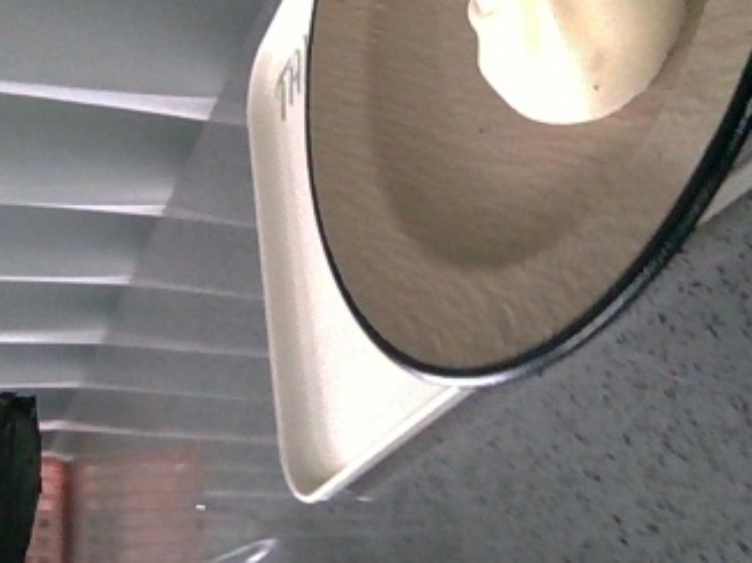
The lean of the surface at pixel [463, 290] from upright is 65°.
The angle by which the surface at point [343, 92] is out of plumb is 61°.
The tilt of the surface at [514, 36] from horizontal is 32°.
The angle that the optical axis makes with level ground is 26°.
